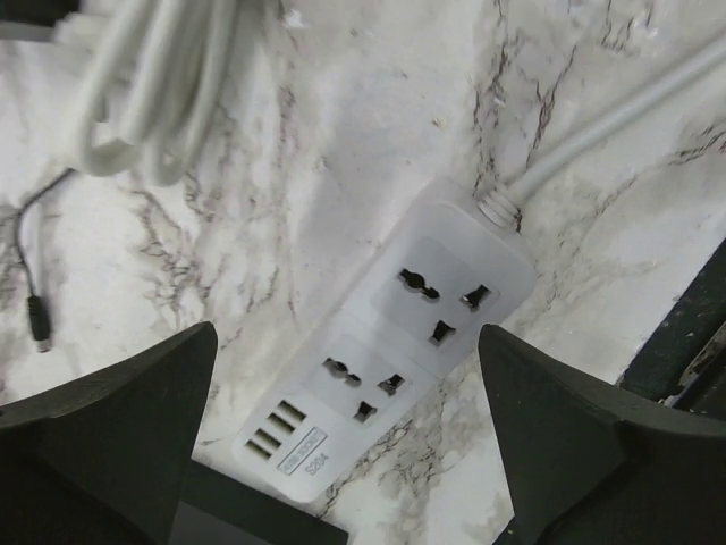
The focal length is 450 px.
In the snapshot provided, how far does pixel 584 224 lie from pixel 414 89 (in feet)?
0.27

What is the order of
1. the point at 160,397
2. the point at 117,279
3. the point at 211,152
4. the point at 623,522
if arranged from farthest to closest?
the point at 117,279
the point at 211,152
the point at 160,397
the point at 623,522

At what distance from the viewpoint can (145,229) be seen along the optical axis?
208mm

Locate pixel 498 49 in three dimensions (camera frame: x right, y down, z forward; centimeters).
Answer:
(4.6, -7.9, 15.3)

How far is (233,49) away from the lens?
0.557ft

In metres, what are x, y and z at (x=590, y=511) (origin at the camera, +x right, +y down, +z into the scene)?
(0.039, 0.041, 0.077)

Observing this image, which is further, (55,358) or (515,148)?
(55,358)

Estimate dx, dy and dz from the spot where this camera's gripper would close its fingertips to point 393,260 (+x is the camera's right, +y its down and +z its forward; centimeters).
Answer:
(1.6, -2.5, 0.1)

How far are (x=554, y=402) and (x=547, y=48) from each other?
121 mm

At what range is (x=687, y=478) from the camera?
2.13 inches

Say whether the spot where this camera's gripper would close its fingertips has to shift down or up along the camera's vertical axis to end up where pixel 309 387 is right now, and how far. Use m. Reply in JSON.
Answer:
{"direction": "down", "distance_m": 0.025}

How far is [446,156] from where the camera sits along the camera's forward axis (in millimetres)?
169

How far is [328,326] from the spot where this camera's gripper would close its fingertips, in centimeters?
1.8

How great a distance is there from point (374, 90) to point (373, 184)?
35 mm

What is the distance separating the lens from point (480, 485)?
0.23 m

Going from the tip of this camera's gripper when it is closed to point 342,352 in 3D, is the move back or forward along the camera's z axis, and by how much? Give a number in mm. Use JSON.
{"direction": "forward", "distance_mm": 20}

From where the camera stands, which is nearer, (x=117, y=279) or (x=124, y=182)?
(x=124, y=182)

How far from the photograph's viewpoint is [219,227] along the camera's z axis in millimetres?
200

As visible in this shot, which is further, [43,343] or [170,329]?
[43,343]

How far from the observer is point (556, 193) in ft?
0.55

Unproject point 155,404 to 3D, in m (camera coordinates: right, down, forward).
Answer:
(-0.051, 0.031, 0.106)

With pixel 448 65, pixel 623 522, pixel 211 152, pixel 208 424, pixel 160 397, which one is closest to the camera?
pixel 623 522

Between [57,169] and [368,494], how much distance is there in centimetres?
22.7

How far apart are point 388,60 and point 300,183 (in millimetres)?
58

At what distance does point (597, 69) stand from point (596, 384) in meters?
0.11

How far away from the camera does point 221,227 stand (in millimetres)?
200

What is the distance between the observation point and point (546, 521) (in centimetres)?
9.5
